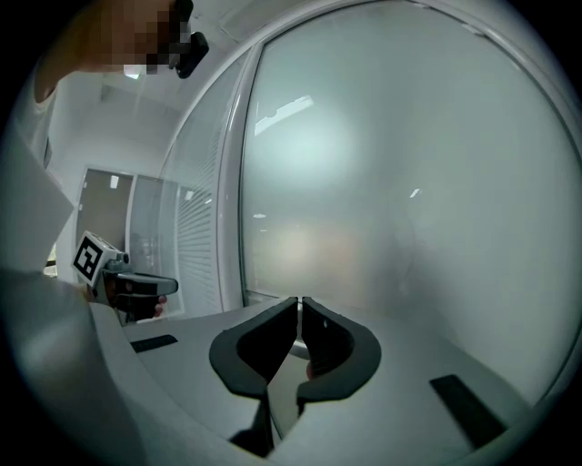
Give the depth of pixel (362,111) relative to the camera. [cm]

16.8 cm

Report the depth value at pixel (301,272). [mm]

219 mm

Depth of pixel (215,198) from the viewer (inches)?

11.9 in

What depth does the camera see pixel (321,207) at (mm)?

205 mm

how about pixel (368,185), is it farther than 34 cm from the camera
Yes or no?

no

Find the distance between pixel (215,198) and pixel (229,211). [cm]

5.7 cm

